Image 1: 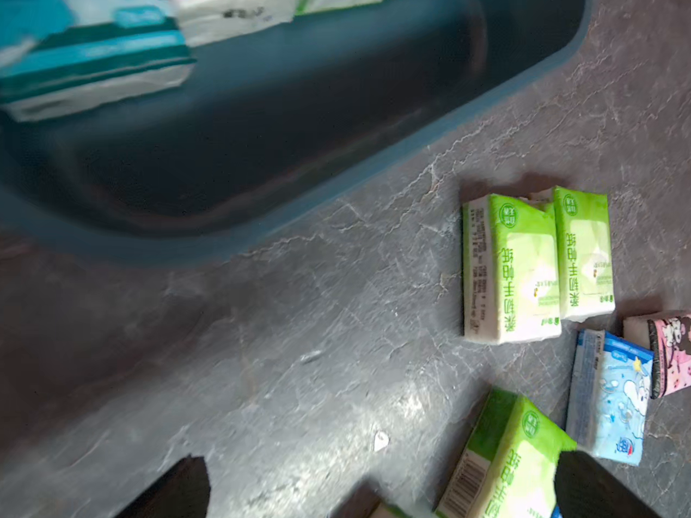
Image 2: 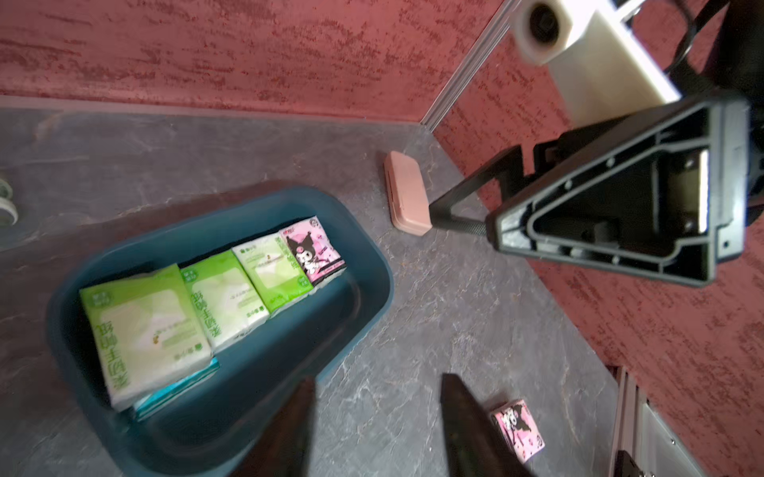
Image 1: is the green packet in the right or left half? right
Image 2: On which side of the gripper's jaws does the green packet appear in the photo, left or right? left
